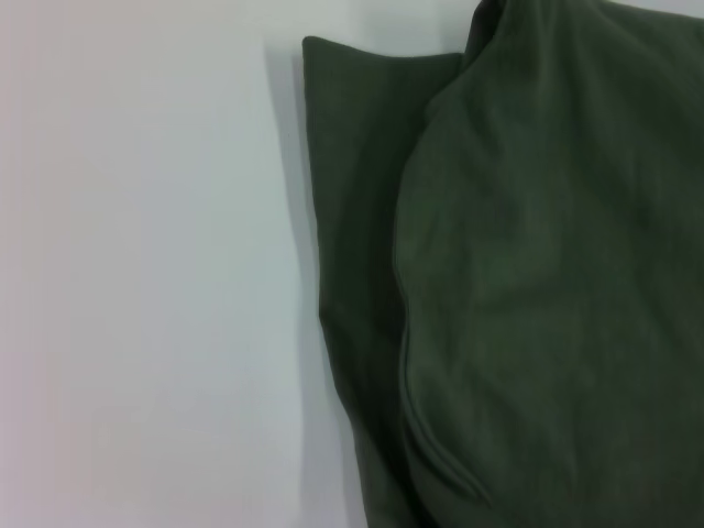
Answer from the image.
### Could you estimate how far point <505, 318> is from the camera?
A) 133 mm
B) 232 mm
B

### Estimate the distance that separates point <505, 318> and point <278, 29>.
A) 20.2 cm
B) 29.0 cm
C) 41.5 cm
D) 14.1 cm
D

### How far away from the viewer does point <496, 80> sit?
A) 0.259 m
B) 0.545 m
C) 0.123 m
A

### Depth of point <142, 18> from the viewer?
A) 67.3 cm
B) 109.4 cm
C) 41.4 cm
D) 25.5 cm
D

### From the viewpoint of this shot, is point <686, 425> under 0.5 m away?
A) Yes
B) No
A

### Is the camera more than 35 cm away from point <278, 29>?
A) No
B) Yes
A

